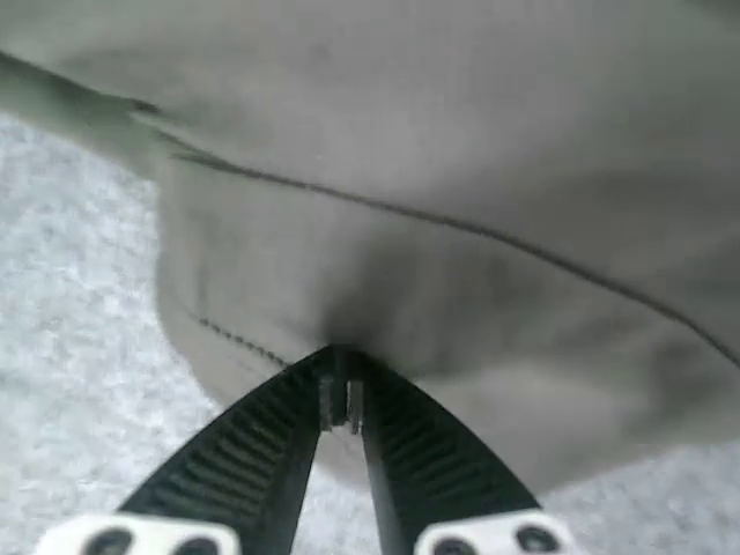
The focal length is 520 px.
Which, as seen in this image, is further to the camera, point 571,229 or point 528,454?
point 528,454

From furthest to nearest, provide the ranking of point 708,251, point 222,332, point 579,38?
point 222,332
point 708,251
point 579,38

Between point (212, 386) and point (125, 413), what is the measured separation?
3.3 cm

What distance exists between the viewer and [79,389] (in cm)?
15.5

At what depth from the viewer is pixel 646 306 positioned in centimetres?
12.2

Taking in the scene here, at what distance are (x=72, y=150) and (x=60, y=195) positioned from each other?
0.50 inches

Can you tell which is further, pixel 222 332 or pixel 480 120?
pixel 222 332

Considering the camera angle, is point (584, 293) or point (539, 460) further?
point (539, 460)

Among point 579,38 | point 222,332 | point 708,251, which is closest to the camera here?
point 579,38

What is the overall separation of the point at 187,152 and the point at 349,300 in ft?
0.158

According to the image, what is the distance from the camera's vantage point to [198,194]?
115 millimetres

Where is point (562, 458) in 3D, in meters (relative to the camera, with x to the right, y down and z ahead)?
(0.050, 0.050, 0.145)

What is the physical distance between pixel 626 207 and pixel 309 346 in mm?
80

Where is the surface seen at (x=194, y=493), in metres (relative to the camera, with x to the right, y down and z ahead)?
(-0.029, 0.034, 0.082)

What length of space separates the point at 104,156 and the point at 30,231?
0.102 ft

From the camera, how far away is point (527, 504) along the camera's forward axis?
8.2 cm

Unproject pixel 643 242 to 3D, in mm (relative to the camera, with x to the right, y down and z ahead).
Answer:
(57, -8, 113)

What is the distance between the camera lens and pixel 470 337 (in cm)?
12.9

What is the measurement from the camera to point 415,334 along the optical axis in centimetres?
12.8

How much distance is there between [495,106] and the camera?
0.325 feet

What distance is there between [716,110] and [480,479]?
8.0cm

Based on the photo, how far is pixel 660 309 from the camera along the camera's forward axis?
122 mm

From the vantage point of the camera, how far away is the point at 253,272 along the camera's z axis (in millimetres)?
122
